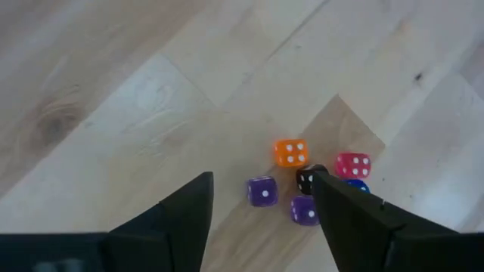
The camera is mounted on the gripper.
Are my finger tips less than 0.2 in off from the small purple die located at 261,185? No
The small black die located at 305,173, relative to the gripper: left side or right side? Pretty sure it's right.
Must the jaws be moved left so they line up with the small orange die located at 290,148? No
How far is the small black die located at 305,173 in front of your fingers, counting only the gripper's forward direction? About 2.0 cm along the axis.
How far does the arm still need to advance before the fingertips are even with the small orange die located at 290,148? 2.0 cm in the pointing direction.
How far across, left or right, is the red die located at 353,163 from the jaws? 4.9 cm to the right to line up with the red die located at 353,163.
